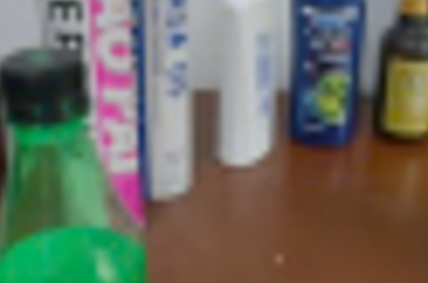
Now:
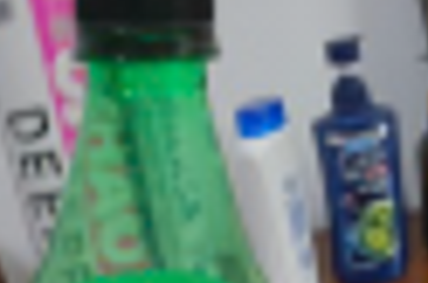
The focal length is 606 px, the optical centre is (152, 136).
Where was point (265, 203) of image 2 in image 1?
[239, 50]
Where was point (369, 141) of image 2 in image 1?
[338, 19]
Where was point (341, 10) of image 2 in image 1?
out of view
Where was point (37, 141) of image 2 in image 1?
out of view
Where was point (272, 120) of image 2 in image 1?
out of view
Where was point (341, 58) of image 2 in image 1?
out of view
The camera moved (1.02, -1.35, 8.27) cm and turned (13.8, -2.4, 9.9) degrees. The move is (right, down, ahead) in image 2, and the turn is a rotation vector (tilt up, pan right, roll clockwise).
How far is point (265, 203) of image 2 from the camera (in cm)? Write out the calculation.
In image 1: (239, 50)
Lens distortion: small
With the camera's turn undone = (239, 50) rotated by (-13.8, 2.4, -9.9) degrees = (261, 180)
Disparity in y = 180 - 203 = -23 px
Pixels from centre = 180 - 136 = 44 px
Depth = (focal length * move down - pixels from centre * move ahead) / disparity = (606 * (-1.35) - 44 * 8.27) / (-23) = (-818.1 - 363.88) / (-23) = -1181.98 / (-23) = 51.4 cm
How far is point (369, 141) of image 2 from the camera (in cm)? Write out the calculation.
In image 1: (338, 19)
Lens distortion: too large to triangulate
Depth by eye ~ 52.8 cm
